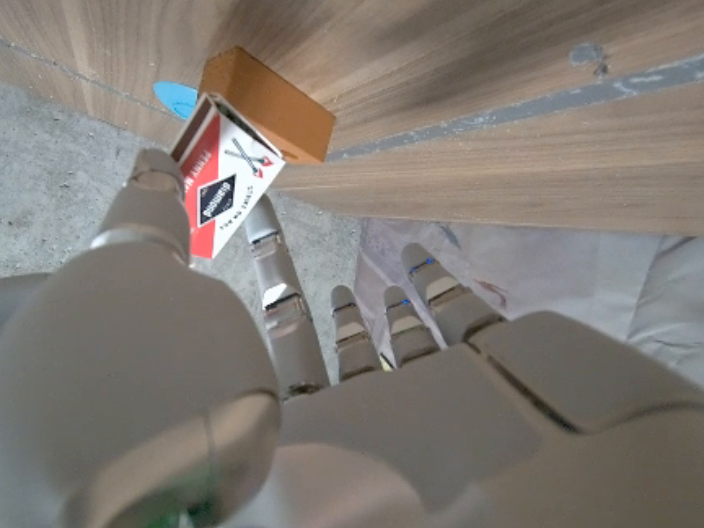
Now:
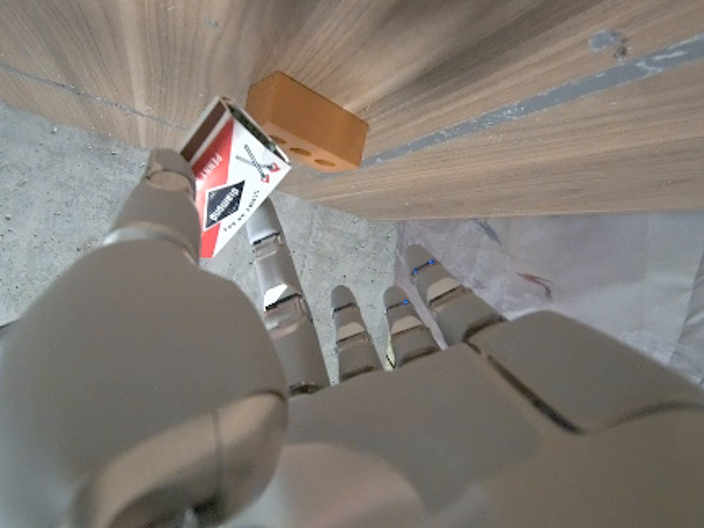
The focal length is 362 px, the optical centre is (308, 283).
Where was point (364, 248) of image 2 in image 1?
[327, 242]
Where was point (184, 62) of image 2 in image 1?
[130, 24]
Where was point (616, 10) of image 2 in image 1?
[603, 22]
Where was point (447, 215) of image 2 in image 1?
[411, 217]
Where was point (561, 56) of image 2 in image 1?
[540, 66]
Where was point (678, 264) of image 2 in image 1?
[624, 284]
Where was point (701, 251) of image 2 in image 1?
[645, 273]
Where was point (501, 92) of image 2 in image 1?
[474, 97]
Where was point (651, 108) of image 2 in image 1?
[619, 131]
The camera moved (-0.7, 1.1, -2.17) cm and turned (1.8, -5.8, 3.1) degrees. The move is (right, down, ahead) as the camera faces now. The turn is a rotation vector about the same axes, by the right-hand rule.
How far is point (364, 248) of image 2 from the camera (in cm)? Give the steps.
Match in image 1: (327, 242)
Lens distortion: small
With the camera's turn undone = (327, 242) rotated by (-1.8, 5.8, -3.1) degrees = (362, 251)
Disparity in y = 251 - 248 = 3 px, too small to triangulate
Depth ≈ 86.5 cm
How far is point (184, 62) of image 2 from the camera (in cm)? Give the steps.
Match in image 1: (130, 24)
Lens distortion: small, but non-square pixels can throw off triangulation
Depth ≈ 29.8 cm
